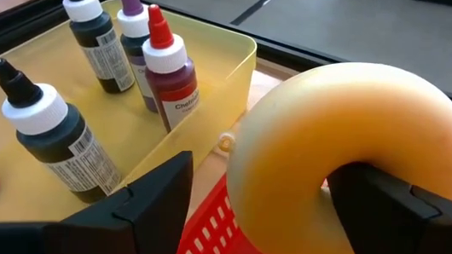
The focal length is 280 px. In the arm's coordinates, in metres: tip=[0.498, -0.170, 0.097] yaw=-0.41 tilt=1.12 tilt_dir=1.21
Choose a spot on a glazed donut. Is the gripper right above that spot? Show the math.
Glazed donut: pixel (344, 137)
Spot straight below the gripper: (267, 164)
Gap right in the image ~ 0.023 m
Gap up in the image ~ -0.011 m (measured in the arm's xy plane; from this camera angle, the point appears above the landing spot)
Image right, in the arm's axes = (cos(yaw), sin(yaw)) = (cos(-0.41), sin(-0.41)) = (0.917, -0.399)
Image up, in the arm's axes = (-sin(yaw), cos(yaw)) = (0.399, 0.917)
Move = gap right * image right + gap up * image up = 0.023 * (0.917, -0.399) + (-0.011) * (0.399, 0.917) = (0.017, -0.019) m
Target = tip + move = (0.498, -0.170) + (0.017, -0.019) = (0.515, -0.189) m
Length of the move = sqrt(0.017**2 + (-0.019)**2) = 0.025 m
Lined up (within 0.02 m)? 0.025 >= 0.02, so no
